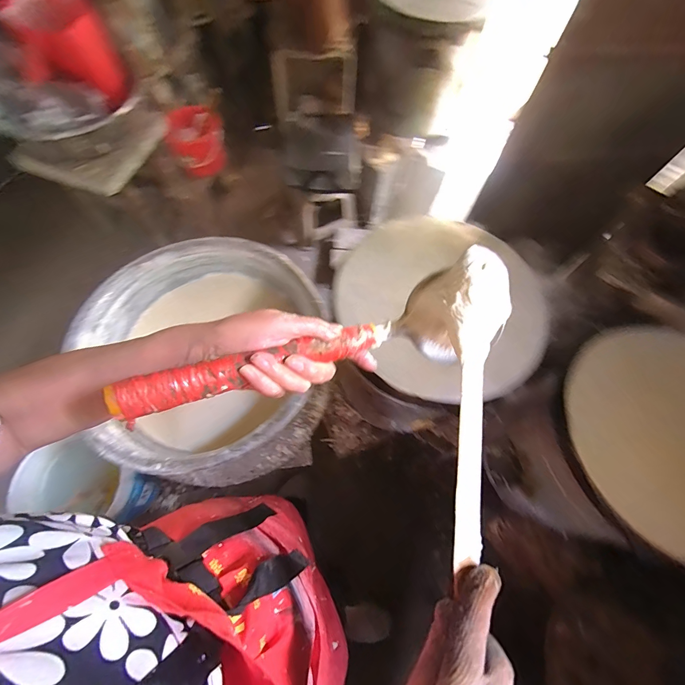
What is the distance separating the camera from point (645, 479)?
597mm

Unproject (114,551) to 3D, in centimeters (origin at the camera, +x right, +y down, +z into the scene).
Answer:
(-15.8, 14.5, 23.5)

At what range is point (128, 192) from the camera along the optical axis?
4.532 feet

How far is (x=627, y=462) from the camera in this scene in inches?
24.74

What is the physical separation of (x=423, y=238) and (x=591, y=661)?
2.865 ft

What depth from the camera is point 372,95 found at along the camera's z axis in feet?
4.30

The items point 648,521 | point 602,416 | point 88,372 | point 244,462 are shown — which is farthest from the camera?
point 244,462

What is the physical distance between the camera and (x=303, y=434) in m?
0.85

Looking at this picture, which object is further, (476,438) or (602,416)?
(602,416)

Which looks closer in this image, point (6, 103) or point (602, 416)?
point (602, 416)

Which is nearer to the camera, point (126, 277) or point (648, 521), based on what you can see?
point (648, 521)

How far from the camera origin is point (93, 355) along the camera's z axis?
306 mm

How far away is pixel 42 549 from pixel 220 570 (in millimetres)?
192

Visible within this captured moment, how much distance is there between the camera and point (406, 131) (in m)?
1.44

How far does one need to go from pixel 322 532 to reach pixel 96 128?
1539 mm

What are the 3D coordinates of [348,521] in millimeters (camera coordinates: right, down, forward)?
(22, 663, 1260)

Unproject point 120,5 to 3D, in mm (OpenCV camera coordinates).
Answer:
(-674, -1021, 1028)

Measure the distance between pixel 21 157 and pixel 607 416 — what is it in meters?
1.85

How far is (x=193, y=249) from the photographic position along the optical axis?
85.7cm

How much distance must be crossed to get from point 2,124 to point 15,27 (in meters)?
0.24

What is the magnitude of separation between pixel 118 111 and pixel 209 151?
447 mm

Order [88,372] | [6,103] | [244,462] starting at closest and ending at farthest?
[88,372]
[244,462]
[6,103]

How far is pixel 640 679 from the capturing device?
0.56 m
